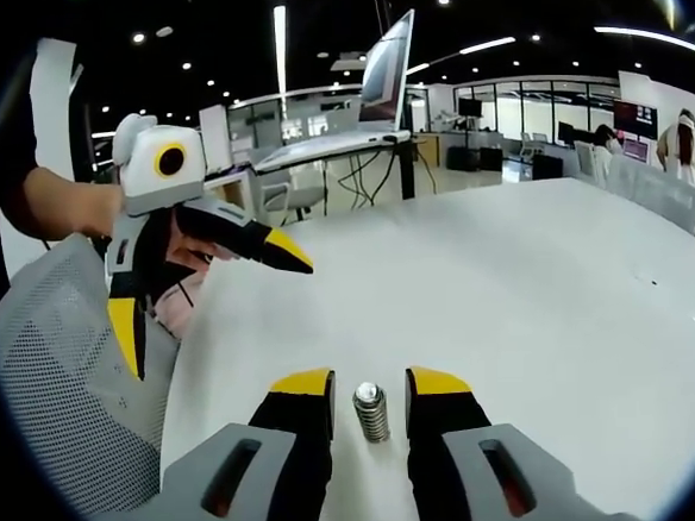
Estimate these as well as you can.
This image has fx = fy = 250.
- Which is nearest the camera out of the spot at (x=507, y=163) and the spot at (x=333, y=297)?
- The spot at (x=333, y=297)
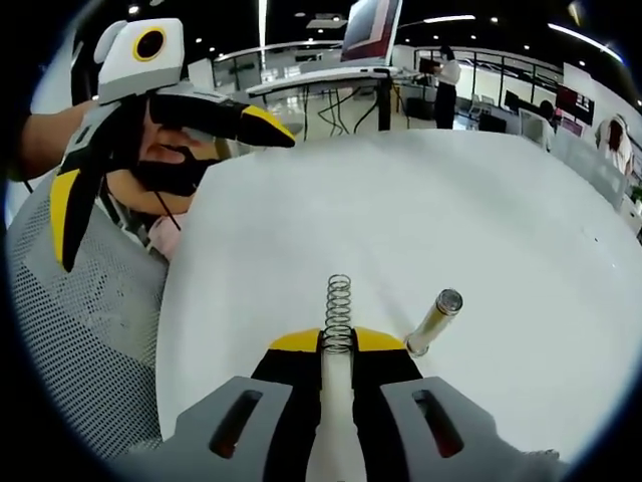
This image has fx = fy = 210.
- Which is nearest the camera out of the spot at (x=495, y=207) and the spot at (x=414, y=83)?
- The spot at (x=495, y=207)
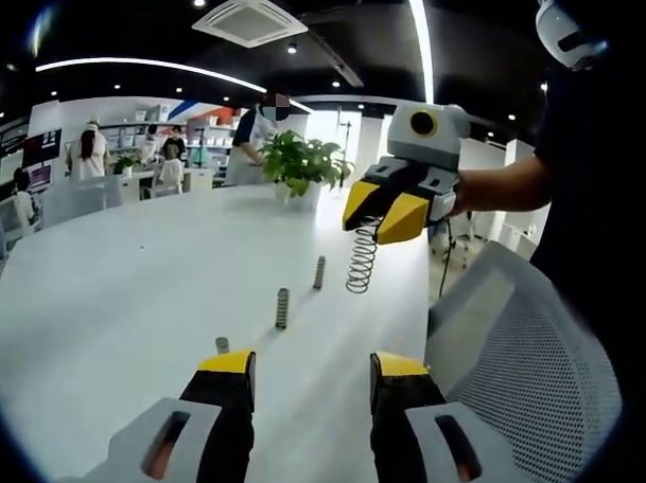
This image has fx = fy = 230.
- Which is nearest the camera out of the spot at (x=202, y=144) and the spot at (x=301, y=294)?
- The spot at (x=301, y=294)
